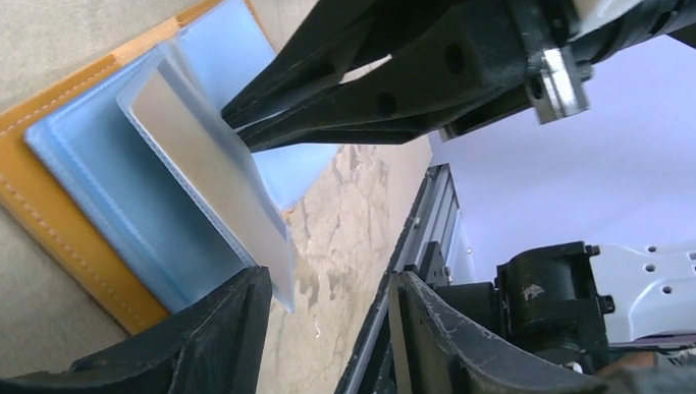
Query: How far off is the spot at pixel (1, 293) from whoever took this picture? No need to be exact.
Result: Estimated at 11 centimeters.
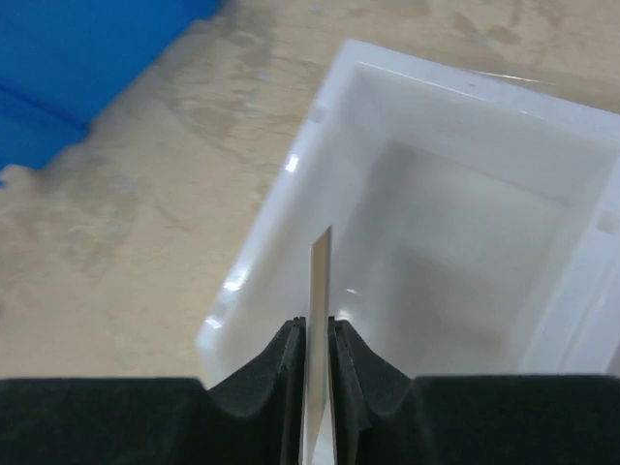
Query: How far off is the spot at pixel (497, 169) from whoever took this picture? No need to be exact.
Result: Estimated at 20 centimeters.
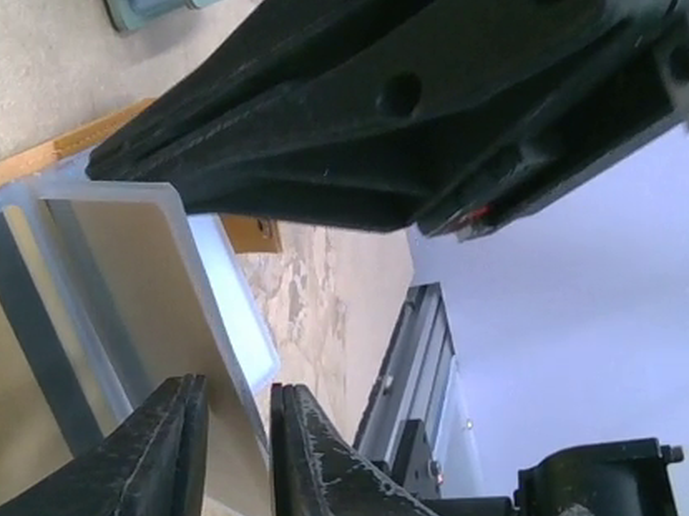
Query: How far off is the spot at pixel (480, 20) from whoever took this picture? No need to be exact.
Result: Estimated at 12 centimeters.
